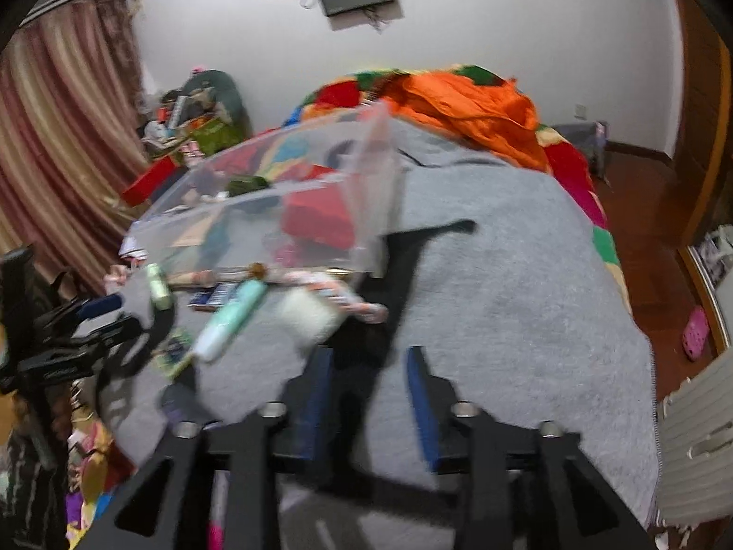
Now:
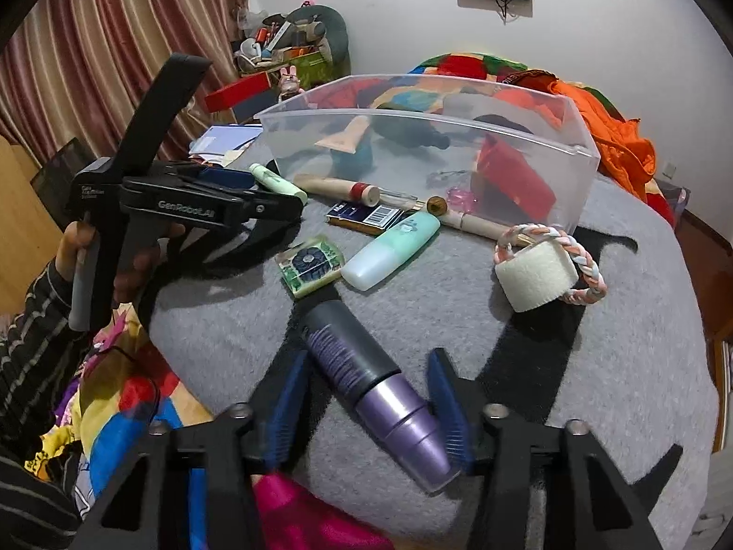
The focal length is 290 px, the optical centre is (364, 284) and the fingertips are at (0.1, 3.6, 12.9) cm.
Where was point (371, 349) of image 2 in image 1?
[192, 410]
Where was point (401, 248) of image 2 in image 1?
[229, 320]
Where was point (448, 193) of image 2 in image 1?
[277, 251]
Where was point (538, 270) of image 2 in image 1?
[295, 314]
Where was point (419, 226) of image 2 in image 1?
[243, 295]
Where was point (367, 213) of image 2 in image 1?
[212, 293]
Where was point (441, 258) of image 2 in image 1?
[266, 316]
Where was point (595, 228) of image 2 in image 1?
[421, 226]
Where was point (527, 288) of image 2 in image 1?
[294, 331]
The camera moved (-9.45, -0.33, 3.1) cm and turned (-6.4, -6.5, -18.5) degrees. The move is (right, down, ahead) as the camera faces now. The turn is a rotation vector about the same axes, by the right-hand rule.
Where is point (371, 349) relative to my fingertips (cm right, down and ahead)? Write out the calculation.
In image 1: (192, 410)
Lens distortion: too large to triangulate
Depth ~ 11.0 cm
Right of the camera = (x - centre x) * depth / focal length = (371 - 364) * 11.0 / 290 = 0.3 cm
Down from the camera = (y - centre y) * depth / focal length = (349 - 284) * 11.0 / 290 = 2.5 cm
From the fingertips = (right, down, depth) - fingertips = (0.3, 2.5, 11.0) - (0.1, 3.6, 12.9) = (0.2, -1.1, -1.9) cm
Would the fingertips close on that exact spot? maybe
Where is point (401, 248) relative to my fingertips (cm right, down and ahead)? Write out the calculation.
In image 1: (229, 320)
Lens distortion: too large to triangulate
Depth ~ 16.3 cm
Right of the camera = (x - centre x) * depth / focal length = (401 - 364) * 16.3 / 290 = 2.1 cm
Down from the camera = (y - centre y) * depth / focal length = (248 - 284) * 16.3 / 290 = -2.0 cm
From the fingertips = (right, down, depth) - fingertips = (2.1, -2.0, 16.3) - (0.1, 3.6, 12.9) = (2.0, -5.6, 3.4) cm
Would the fingertips close on that exact spot? no
